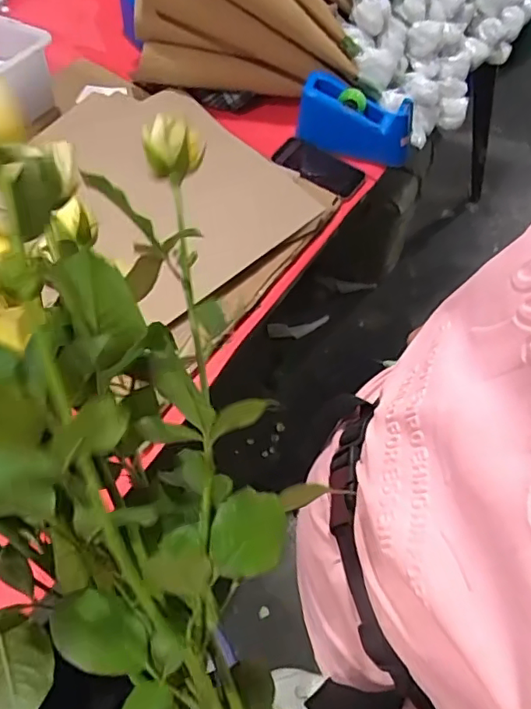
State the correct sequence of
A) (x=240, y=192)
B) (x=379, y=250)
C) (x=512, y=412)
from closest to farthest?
(x=512, y=412) → (x=240, y=192) → (x=379, y=250)

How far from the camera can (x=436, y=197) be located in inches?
75.05

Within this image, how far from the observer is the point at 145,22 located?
40.36 inches

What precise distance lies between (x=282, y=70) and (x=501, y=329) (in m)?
0.920

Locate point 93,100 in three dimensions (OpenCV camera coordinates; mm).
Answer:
(-333, -491, 1089)

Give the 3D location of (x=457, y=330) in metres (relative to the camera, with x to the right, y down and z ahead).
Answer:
(0.125, -0.015, 0.365)

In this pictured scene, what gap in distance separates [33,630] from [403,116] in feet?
3.087

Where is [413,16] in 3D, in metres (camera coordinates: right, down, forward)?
(0.283, -0.644, 1.074)

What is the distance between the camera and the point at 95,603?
215 millimetres

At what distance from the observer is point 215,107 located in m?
1.118

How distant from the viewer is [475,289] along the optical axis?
356 mm

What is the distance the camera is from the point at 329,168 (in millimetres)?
1035

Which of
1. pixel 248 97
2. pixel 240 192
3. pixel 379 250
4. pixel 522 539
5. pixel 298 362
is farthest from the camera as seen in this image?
pixel 379 250

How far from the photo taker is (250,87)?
1.089 m

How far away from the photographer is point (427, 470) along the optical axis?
318mm

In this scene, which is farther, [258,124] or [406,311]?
[406,311]

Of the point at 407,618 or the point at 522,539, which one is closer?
the point at 522,539

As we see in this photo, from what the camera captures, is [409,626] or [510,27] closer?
[409,626]

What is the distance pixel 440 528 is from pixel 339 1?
1035 mm

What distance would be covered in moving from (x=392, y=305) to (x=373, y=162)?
0.872 meters

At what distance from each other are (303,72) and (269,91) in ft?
0.257

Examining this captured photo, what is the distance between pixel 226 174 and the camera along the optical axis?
0.922m

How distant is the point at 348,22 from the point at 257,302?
0.571 metres
